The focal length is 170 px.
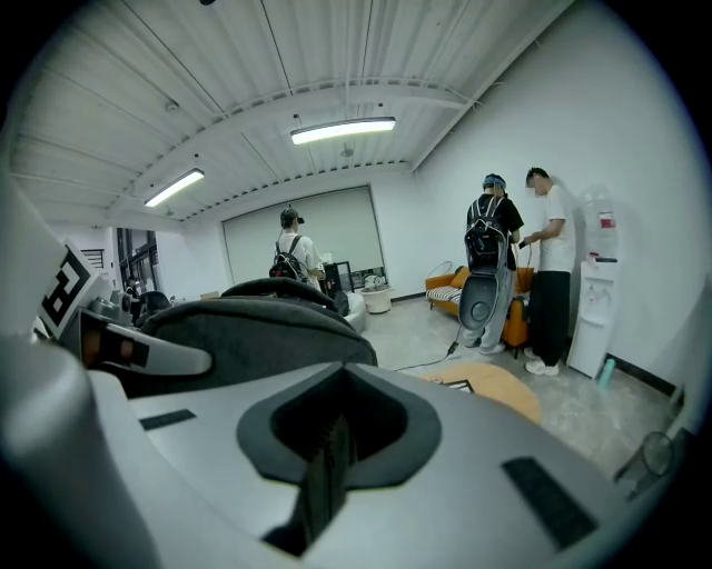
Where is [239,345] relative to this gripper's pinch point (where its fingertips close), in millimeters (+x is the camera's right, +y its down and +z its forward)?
(-106, 10, 45)

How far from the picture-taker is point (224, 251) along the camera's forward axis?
124.22 inches

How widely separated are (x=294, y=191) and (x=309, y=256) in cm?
227.1

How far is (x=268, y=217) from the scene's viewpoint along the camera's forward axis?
3.180m

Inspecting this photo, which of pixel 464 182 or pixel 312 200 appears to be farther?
pixel 312 200

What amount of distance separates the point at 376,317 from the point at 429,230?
6.578ft

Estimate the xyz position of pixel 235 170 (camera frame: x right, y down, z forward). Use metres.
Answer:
(-1.760, -1.774, 2.024)

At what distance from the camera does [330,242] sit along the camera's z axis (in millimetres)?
3291

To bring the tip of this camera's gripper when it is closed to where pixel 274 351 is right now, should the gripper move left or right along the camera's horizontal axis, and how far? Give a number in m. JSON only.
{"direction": "left", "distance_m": 0.073}

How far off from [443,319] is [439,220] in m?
1.713

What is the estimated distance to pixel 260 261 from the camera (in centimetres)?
329.6

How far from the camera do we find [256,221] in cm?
318.3

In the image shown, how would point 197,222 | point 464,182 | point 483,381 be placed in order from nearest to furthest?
1. point 483,381
2. point 464,182
3. point 197,222

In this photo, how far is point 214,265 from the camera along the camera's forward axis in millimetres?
3119

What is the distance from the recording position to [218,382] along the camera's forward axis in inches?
5.38

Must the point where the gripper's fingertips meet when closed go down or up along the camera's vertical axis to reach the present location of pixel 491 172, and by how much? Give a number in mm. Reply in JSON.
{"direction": "up", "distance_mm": 1309}

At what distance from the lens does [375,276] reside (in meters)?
3.294

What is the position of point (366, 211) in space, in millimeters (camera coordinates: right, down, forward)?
(357, -1476, 3233)

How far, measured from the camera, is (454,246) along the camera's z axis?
2416 millimetres

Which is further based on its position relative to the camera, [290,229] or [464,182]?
[464,182]

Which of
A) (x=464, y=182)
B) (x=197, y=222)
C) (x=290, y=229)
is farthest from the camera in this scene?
(x=197, y=222)

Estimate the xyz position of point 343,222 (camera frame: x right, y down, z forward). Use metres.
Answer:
(-0.113, -1.238, 3.249)

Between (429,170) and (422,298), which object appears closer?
(429,170)

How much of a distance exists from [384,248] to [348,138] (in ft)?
6.456

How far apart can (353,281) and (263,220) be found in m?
2.287

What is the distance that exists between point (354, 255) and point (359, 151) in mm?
1885

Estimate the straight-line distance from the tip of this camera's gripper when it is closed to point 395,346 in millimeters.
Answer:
1843
